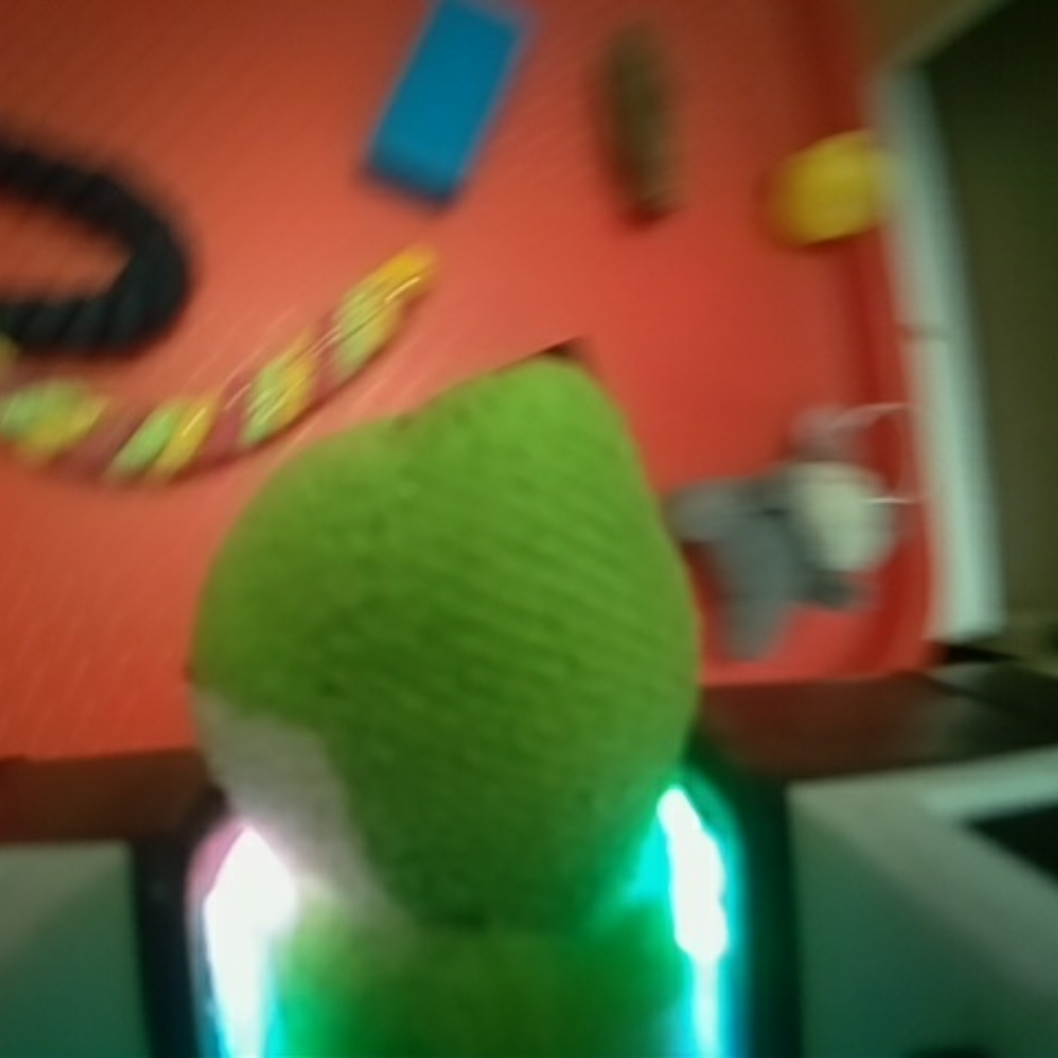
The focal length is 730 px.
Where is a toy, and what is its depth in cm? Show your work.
Position in the image: (441, 109)
Endpoints: (403, 73), (495, 115)
Size in the image = √((495 − 403)² + (115 − 73)²) = 101 px
Actual size ≈ 2.9 cm
Distance from the camera = focal length × actual size / size in the image = 730 × 2.9 / 101 = 21.0 cm
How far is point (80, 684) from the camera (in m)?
0.190
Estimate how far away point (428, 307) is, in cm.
21.4
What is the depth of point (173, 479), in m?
0.196
